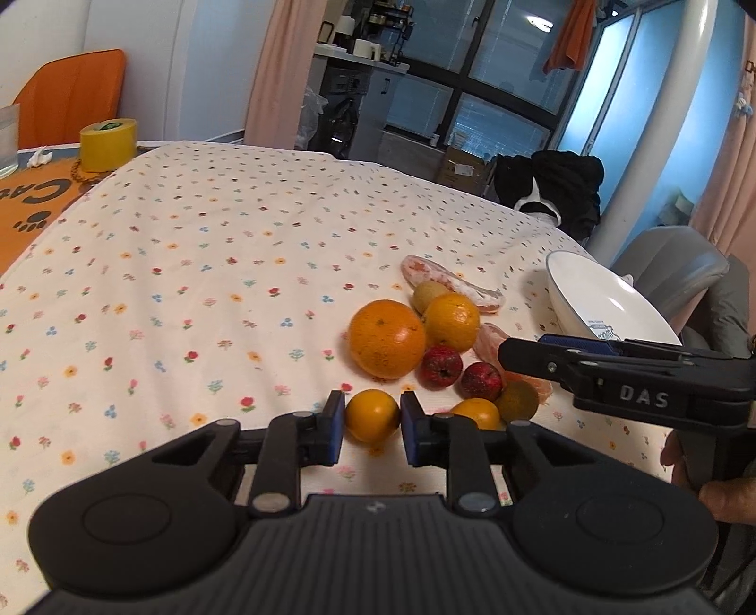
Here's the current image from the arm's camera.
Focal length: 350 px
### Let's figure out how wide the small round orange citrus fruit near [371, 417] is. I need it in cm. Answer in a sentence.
From the image, the width of the small round orange citrus fruit near [371, 417] is estimated at 2.3 cm.

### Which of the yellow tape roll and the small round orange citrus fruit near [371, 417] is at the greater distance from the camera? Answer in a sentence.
Of the yellow tape roll and the small round orange citrus fruit near [371, 417], the one sitting further away is the yellow tape roll.

